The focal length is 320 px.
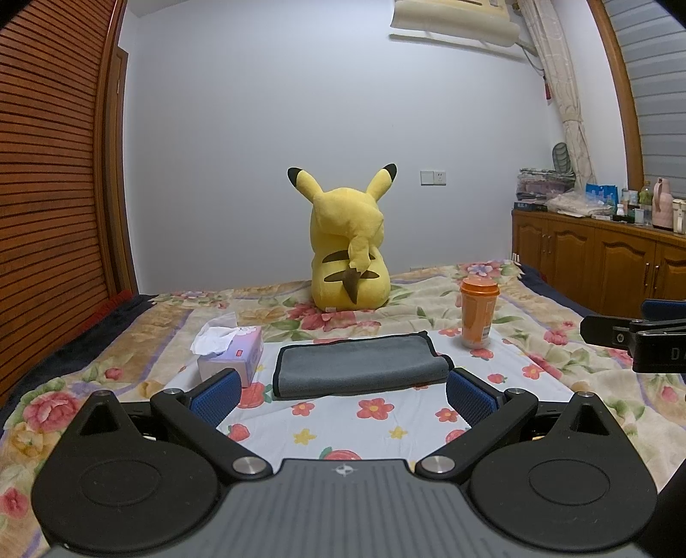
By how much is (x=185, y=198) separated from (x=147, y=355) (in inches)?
56.08

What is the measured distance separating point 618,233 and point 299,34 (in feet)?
6.871

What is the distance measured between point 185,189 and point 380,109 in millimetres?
1293

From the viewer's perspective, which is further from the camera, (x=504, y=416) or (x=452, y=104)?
(x=452, y=104)

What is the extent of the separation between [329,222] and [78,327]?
780 mm

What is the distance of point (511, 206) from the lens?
193.1 cm

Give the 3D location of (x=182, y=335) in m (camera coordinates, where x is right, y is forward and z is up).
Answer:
(-0.430, 0.755, -0.102)

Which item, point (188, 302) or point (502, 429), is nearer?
point (502, 429)

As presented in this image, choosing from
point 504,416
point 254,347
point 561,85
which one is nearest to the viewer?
point 504,416

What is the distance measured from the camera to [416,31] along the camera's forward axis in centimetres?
152.8

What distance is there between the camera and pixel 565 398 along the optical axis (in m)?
0.403

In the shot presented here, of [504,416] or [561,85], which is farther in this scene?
[561,85]

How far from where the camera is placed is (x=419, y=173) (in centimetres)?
183.2

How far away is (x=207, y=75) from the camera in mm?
1500

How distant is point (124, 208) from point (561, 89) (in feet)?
9.485

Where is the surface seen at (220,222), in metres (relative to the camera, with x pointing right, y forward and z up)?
(-0.768, 1.795, 0.449)

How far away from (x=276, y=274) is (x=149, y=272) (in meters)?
0.886

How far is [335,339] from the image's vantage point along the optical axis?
27.90 inches

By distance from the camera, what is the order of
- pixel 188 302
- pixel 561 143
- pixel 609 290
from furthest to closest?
pixel 561 143, pixel 609 290, pixel 188 302

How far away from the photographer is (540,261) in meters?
1.705

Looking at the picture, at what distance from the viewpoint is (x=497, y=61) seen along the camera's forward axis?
161.9cm

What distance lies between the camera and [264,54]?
1.509 meters

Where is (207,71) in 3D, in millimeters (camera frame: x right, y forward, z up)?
(-878, 1489, 1419)
